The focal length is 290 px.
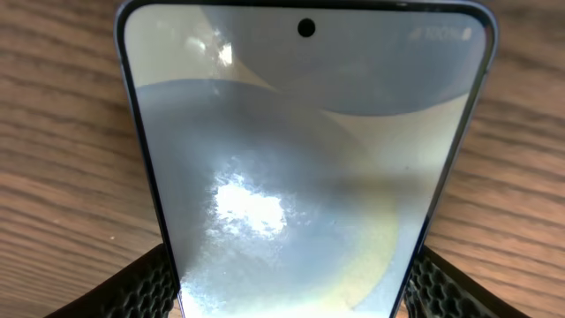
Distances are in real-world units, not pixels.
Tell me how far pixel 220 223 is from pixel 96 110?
4.4cm

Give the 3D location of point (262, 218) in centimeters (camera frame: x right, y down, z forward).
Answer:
(-0.6, 1.6, 7.7)

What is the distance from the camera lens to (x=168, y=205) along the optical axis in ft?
0.252

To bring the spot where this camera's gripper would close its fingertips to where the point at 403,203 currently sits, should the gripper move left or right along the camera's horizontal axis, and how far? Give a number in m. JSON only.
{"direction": "right", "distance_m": 0.033}

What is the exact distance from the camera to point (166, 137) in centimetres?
6.8

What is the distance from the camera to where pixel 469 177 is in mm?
81

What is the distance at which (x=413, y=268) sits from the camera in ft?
0.290

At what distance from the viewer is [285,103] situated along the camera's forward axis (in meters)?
0.063

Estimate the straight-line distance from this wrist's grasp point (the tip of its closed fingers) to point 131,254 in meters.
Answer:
0.055

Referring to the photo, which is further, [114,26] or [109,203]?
[109,203]

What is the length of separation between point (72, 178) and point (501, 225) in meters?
0.135

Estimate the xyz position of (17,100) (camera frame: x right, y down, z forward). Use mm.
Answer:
(-70, -16, 75)

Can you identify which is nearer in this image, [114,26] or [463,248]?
[114,26]

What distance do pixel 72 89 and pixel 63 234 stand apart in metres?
0.058

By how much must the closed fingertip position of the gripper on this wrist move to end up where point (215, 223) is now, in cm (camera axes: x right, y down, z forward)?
(-1.7, -1.6, -1.7)

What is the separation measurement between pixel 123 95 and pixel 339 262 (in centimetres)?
7.5

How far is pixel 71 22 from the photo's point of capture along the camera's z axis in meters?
0.064

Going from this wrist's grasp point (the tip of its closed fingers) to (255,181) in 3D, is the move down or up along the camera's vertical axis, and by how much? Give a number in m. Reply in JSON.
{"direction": "up", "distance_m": 0.028}

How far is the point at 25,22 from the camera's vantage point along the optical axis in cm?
6.5

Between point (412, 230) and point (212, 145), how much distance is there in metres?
0.059

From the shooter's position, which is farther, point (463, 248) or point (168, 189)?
point (463, 248)

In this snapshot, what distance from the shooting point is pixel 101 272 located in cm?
11.1

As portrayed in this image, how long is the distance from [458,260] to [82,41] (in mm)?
128

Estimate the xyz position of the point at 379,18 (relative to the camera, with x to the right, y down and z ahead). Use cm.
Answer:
(1.9, -2.7, 5.5)

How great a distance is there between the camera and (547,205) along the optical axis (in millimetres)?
85
